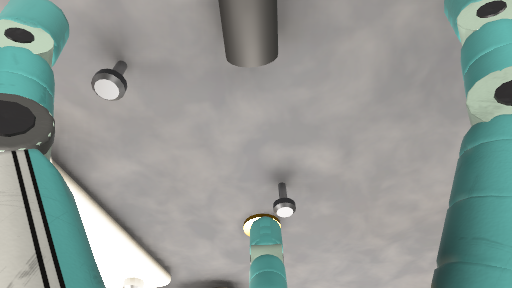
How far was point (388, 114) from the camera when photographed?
0.278 m

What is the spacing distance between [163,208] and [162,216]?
0.59 inches

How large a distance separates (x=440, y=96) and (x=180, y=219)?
0.950 feet

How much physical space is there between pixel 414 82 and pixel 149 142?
23.2 centimetres

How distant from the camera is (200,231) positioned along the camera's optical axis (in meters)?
0.385

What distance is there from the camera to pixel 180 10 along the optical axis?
0.217 meters

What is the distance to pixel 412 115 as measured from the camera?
280mm

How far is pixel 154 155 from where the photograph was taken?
0.303m

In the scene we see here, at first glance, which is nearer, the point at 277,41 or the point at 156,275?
the point at 277,41

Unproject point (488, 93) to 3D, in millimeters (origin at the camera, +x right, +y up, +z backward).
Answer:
(50, 11, -69)

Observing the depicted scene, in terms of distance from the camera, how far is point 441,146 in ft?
0.999

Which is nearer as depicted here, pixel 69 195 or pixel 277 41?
pixel 69 195

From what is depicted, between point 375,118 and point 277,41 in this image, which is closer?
point 277,41

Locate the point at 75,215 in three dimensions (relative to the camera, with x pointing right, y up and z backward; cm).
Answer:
(-3.5, -1.4, -6.3)

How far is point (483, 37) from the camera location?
0.081 m

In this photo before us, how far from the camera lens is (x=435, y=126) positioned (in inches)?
11.36

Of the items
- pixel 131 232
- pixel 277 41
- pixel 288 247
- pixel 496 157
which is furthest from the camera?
pixel 288 247

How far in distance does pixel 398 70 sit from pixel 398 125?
57 millimetres

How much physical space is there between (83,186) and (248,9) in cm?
25.5

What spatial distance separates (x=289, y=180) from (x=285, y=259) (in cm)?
15.6

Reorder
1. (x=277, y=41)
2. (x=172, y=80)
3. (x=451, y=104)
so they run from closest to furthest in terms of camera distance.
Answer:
1. (x=277, y=41)
2. (x=172, y=80)
3. (x=451, y=104)

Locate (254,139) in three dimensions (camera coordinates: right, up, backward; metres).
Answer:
(-0.001, 0.004, -0.293)

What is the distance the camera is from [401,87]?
26.1 cm
